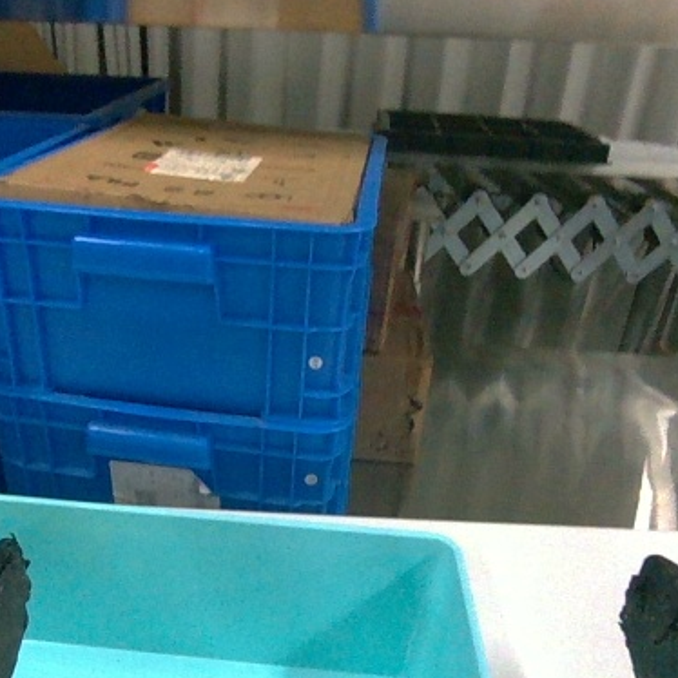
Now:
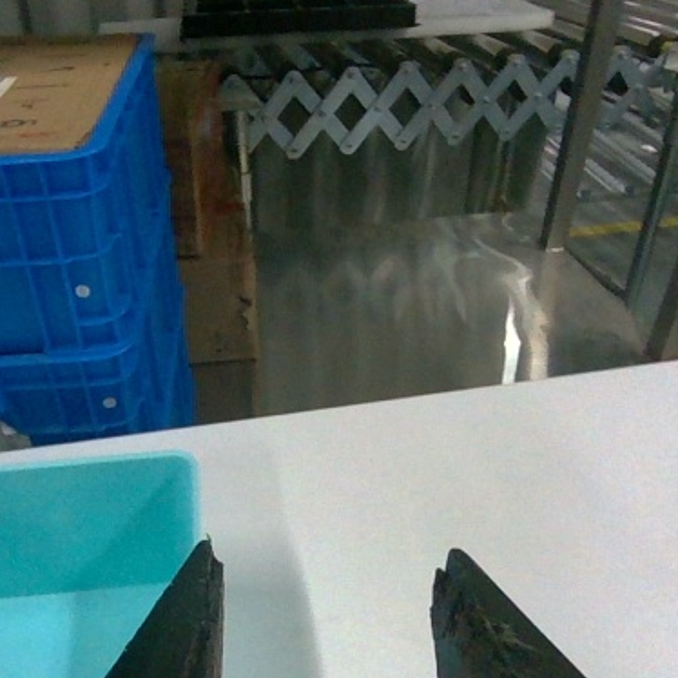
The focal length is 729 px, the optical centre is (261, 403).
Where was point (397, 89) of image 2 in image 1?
[582, 222]
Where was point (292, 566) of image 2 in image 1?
out of view
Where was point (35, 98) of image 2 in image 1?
[284, 178]
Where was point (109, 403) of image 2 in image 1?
[310, 480]
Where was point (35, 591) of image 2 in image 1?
[246, 658]
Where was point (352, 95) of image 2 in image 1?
[535, 221]
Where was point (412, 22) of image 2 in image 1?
[603, 161]
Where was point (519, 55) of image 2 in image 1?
out of view
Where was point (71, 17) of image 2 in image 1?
[264, 120]
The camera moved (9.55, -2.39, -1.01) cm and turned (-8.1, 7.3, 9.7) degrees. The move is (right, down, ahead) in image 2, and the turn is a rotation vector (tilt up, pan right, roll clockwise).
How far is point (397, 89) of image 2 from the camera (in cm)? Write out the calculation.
In image 1: (582, 222)
Lens distortion: small
Corrected for the turn = (582, 222) rotated by (8.1, -7.3, -9.7) degrees = (447, 74)
Disparity in x = 447 - 397 = 50 px
Pixels from centre = 447 - 261 = 186 px
Depth = (focal length * move right - pixels from centre * move ahead) / disparity = (729 * 9.55 - 186 * (-1.01)) / 50 = (6961.95 - (-187.86)) / 50 = 7149.81 / 50 = 143.0 cm
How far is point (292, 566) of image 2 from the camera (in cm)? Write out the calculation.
In image 1: out of view, so can't triangulate
Depth by eye ~ 46.6 cm
